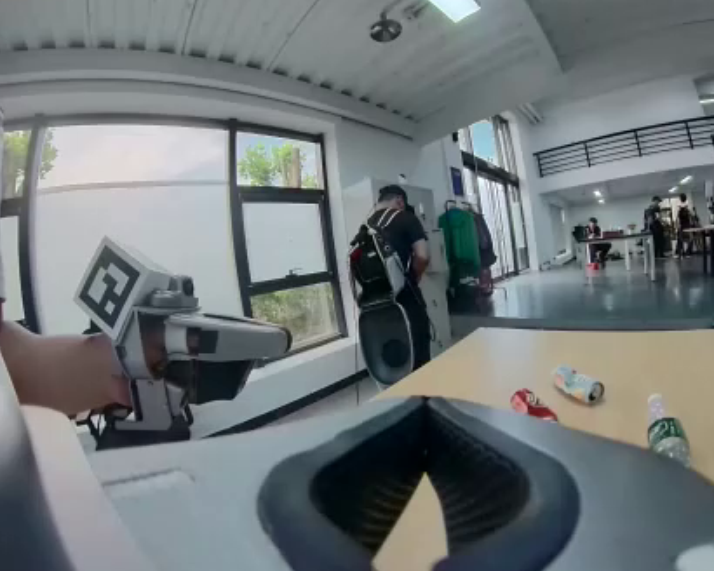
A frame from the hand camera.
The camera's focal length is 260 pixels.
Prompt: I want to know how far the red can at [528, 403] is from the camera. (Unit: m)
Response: 0.43

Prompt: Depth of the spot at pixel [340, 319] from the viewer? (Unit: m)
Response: 2.77

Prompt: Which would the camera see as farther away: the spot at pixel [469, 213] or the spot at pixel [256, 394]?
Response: spot at pixel [469, 213]

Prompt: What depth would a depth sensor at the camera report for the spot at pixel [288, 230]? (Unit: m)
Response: 2.40

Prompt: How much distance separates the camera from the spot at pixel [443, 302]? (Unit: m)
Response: 2.66

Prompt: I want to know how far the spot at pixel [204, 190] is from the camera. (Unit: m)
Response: 1.96

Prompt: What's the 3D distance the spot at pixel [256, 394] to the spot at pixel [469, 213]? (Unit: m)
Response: 2.94

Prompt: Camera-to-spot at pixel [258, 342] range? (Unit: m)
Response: 0.23

